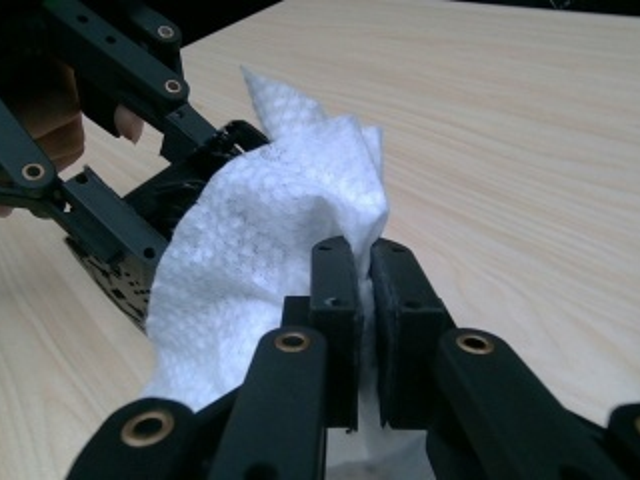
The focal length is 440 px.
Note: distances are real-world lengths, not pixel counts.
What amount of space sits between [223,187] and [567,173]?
0.237 m

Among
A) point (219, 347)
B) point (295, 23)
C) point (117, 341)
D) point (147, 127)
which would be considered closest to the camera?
point (219, 347)

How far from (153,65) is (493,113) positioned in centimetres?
25.9

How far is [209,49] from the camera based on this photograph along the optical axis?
534mm

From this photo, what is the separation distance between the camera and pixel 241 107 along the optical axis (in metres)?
0.401

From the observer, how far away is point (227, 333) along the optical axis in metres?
0.097

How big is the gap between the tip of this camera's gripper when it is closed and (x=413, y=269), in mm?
27

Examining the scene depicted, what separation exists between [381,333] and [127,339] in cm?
18.5

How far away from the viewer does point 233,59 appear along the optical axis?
1.632 feet

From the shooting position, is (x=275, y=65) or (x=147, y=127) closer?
(x=147, y=127)

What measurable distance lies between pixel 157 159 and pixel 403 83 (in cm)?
22.1

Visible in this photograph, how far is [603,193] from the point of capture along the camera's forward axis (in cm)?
24.3

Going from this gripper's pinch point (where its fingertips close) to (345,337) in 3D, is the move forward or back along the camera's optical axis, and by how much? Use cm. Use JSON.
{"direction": "back", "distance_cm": 4.0}

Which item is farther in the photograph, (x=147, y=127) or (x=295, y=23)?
(x=295, y=23)

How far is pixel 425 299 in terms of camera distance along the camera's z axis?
0.250 ft

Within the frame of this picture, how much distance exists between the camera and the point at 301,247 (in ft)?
0.329

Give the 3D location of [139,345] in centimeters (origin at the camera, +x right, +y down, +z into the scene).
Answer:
(-9.3, 5.4, 22.2)

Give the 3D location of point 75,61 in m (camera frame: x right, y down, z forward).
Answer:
(-0.082, -0.060, 0.143)

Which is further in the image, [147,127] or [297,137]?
[147,127]

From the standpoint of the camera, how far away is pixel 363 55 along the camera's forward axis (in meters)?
0.439

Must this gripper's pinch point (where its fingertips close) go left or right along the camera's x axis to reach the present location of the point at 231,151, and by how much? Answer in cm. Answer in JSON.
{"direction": "left", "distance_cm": 3.5}

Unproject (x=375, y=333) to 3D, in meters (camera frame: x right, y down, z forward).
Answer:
(0.011, 0.019, 0.089)

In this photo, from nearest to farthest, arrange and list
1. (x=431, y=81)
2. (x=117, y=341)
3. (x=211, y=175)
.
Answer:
1. (x=211, y=175)
2. (x=117, y=341)
3. (x=431, y=81)

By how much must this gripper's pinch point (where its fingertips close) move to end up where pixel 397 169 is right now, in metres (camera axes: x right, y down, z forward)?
(0.044, -0.054, 0.180)

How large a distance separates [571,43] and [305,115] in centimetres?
36.8

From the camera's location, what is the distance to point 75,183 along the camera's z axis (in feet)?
0.382

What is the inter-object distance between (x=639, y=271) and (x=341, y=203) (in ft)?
0.586
